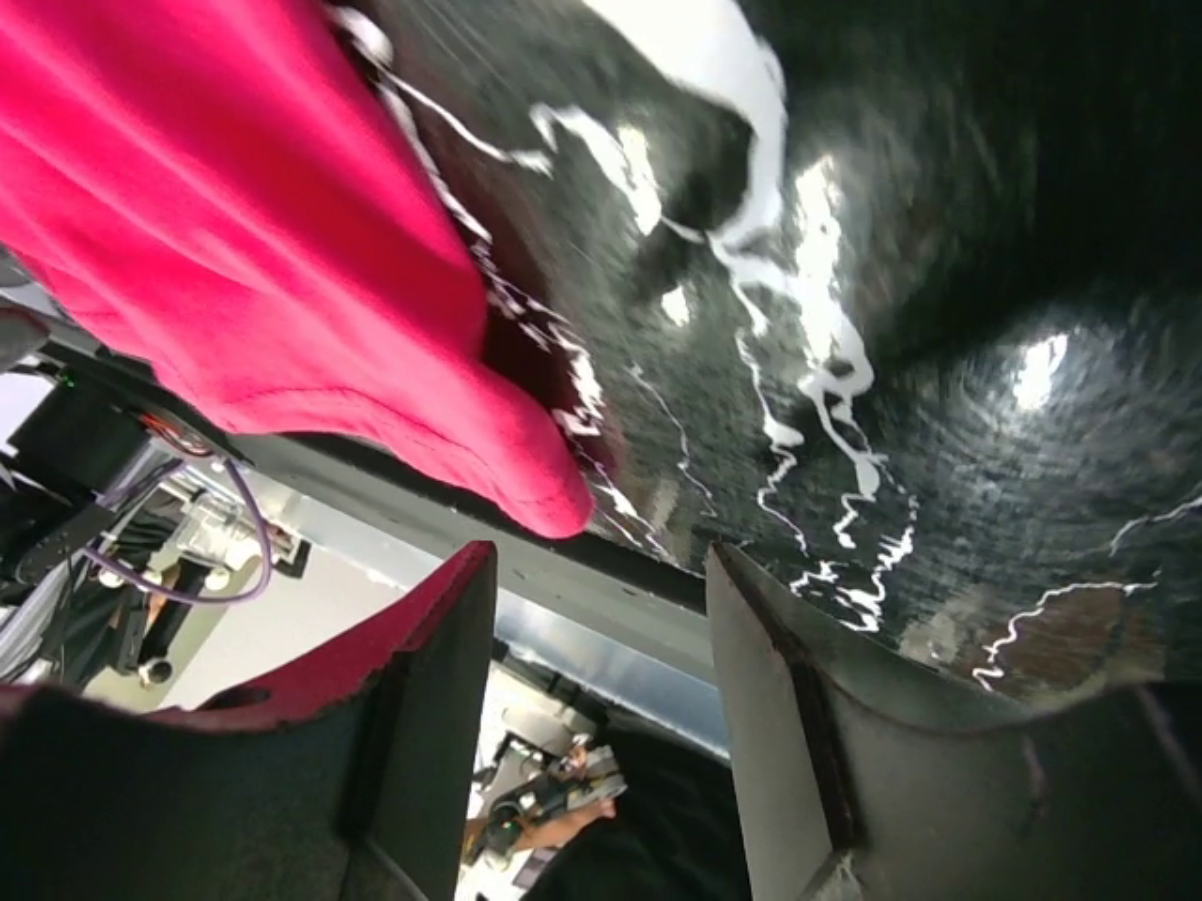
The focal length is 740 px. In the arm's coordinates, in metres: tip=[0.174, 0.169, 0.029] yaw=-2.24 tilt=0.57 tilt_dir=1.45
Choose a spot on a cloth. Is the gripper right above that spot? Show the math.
Cloth: at (218, 201)
Going straight down, the gripper lands at: (655, 455)
Offset right in the image: about -0.065 m
Offset up in the image: about 0.062 m
Image right, in the arm's axes = (cos(yaw), sin(yaw)) = (cos(-2.24), sin(-2.24)) = (-0.620, -0.784)
Image up, in the arm's axes = (-sin(yaw), cos(yaw)) = (0.784, -0.620)
Move = offset right * image right + offset up * image up = -0.065 * (-0.620, -0.784) + 0.062 * (0.784, -0.620) = (0.089, 0.013) m
Goal = tip + move = (0.174, 0.169) + (0.089, 0.013) = (0.263, 0.182) m
Length of the move = sqrt(0.089^2 + 0.013^2) = 0.090 m
Lined up (within 0.02 m)? 0.090 >= 0.02, so no
